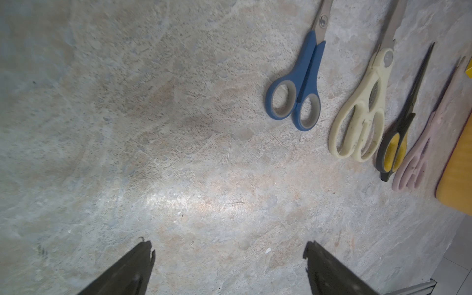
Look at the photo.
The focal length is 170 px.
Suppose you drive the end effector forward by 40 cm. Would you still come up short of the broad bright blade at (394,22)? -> nope
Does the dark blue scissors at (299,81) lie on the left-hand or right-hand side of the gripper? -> right
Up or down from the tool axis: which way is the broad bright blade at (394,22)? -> up
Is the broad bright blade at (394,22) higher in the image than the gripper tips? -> yep
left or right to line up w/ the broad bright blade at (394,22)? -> right
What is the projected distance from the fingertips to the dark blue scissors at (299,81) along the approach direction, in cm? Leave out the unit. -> 10.1
